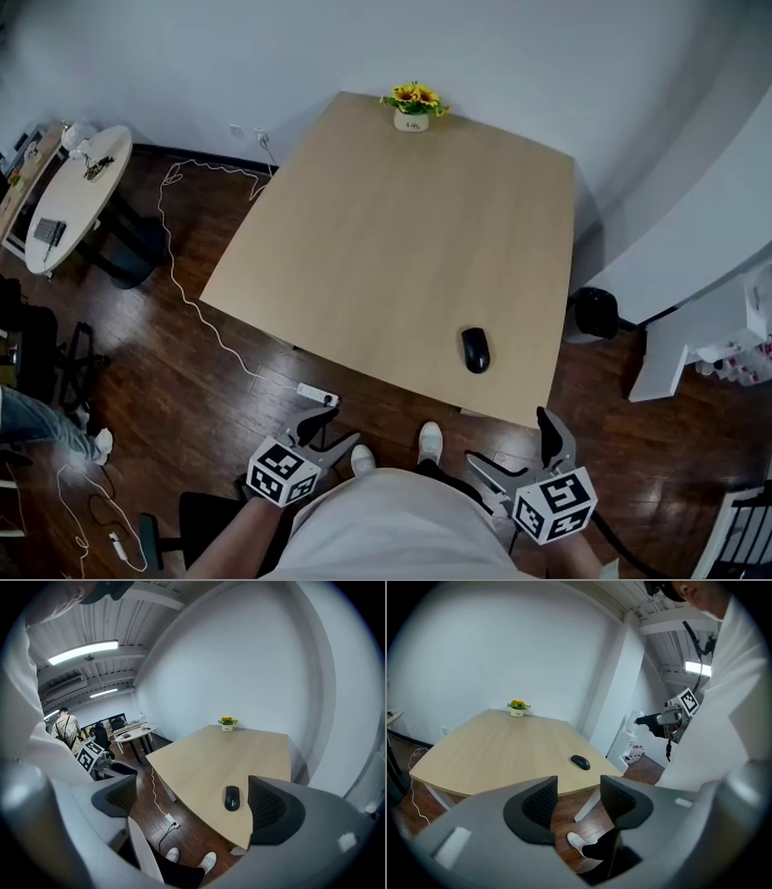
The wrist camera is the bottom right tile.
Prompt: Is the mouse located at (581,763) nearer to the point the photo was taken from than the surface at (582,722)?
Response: yep

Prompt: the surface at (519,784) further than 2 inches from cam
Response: yep

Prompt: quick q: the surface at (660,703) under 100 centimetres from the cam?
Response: nope

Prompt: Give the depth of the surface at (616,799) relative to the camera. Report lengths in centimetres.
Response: 6.5 centimetres

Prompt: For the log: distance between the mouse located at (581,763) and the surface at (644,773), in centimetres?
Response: 283.8 centimetres

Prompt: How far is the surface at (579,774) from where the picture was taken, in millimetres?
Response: 400 millimetres

